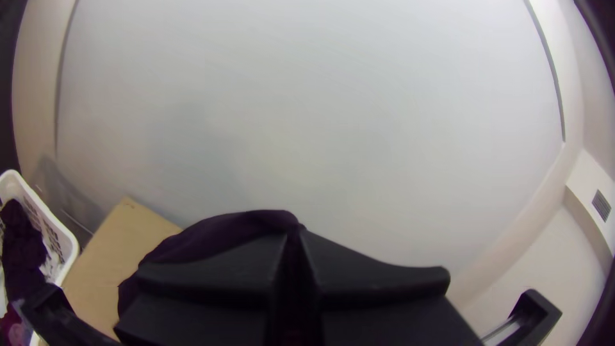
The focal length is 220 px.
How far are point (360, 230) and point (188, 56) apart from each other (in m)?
0.61

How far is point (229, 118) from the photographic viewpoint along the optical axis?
421 millimetres

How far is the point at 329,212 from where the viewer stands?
56.5cm

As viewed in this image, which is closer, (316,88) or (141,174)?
(316,88)

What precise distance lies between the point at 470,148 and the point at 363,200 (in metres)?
0.36

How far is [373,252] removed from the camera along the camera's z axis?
671mm

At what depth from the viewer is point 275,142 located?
17.83 inches

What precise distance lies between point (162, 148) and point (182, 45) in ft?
0.77

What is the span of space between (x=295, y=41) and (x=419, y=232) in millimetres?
669

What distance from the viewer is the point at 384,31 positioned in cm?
31.7

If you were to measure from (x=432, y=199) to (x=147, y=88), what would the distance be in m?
0.79

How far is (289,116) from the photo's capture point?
16.67 inches

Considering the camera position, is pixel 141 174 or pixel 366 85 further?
pixel 141 174

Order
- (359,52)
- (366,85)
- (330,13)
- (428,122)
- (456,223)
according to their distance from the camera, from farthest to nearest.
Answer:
(456,223) → (428,122) → (366,85) → (359,52) → (330,13)

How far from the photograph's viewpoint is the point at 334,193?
53.1 cm

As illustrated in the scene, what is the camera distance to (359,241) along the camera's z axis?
63.7 cm

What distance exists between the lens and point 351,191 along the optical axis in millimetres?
530

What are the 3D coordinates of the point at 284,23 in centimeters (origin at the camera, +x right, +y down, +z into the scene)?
(-1.4, -26.8, 31.8)

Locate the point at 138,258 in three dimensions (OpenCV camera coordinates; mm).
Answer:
(-364, 193, 404)

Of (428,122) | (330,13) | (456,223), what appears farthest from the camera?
(456,223)

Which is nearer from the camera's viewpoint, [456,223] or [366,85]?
[366,85]

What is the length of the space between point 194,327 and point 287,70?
1.335ft

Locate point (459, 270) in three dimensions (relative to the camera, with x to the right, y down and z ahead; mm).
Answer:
(889, 498, 849)
